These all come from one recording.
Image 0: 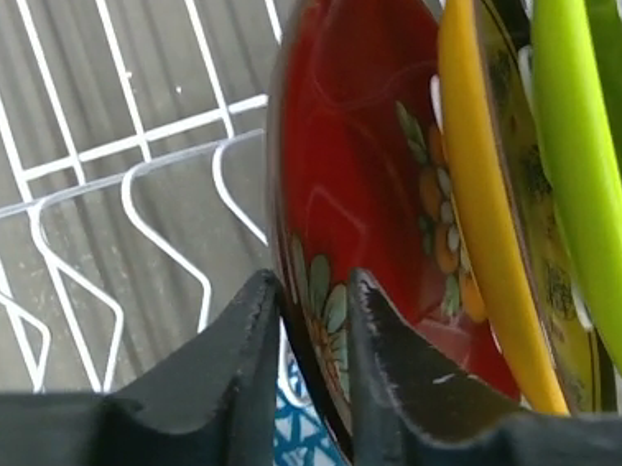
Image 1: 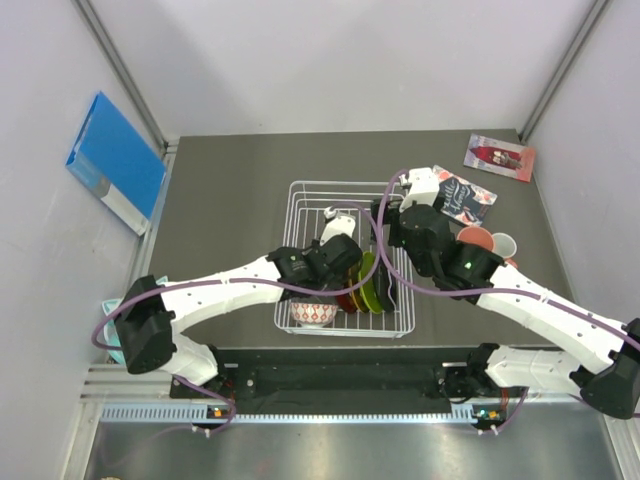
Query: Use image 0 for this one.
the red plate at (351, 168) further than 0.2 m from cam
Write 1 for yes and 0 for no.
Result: 0
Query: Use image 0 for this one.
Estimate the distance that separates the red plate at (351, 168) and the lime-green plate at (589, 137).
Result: 0.054 m
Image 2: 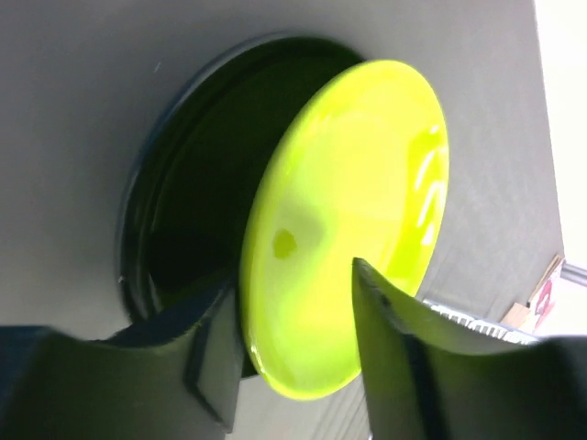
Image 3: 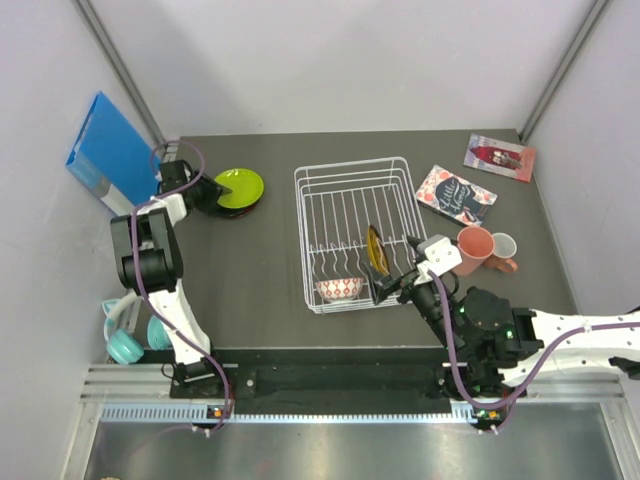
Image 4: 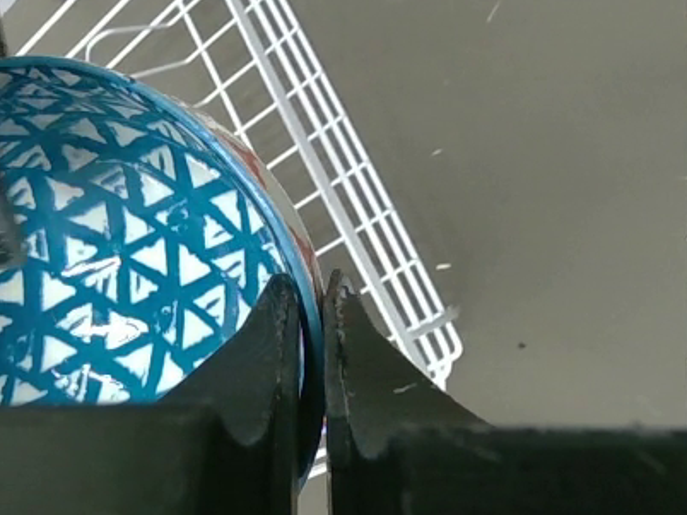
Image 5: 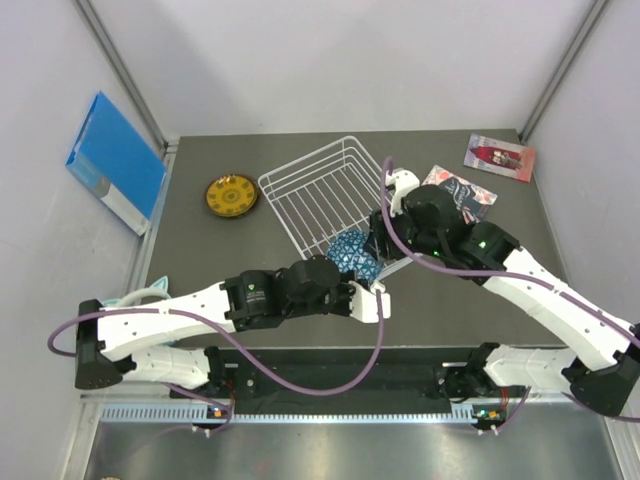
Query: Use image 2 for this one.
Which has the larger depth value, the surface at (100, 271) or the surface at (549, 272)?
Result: the surface at (549, 272)
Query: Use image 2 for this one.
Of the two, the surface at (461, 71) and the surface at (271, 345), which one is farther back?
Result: the surface at (461, 71)
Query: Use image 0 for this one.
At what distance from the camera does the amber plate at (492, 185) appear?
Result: 0.126 m
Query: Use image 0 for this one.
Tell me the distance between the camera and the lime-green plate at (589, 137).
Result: 0.126 m
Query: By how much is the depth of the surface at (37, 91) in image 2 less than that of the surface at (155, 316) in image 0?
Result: 0.168 m
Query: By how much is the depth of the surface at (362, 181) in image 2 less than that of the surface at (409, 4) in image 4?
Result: 0.189 m
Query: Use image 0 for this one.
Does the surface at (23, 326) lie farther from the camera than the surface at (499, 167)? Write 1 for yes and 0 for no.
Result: 1
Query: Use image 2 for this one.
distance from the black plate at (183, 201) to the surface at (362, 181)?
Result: 0.085 m
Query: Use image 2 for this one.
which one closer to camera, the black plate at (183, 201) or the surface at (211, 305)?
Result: the surface at (211, 305)
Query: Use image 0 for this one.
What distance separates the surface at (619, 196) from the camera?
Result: 0.124 m
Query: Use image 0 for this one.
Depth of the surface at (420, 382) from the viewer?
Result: 0.083 m
